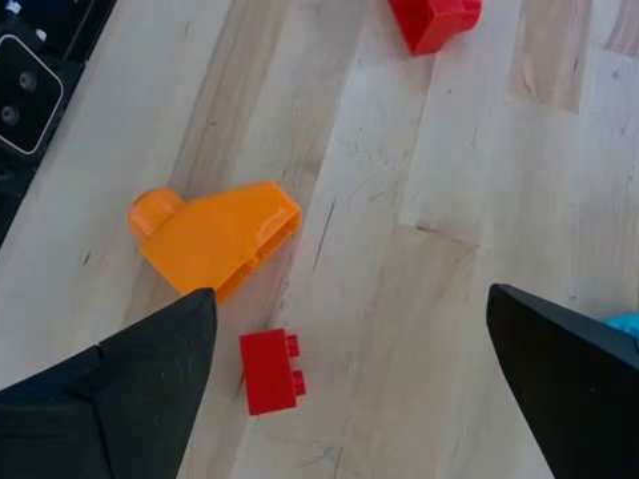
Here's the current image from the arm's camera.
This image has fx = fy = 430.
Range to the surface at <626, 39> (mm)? About 262 millimeters
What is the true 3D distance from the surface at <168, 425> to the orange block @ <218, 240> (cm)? About 11.5 centimeters
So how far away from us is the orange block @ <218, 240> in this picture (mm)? About 188 millimeters
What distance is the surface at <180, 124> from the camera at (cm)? About 23.5 centimeters
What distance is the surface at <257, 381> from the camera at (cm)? About 17.6 centimeters
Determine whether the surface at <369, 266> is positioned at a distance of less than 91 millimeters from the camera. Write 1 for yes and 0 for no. 0
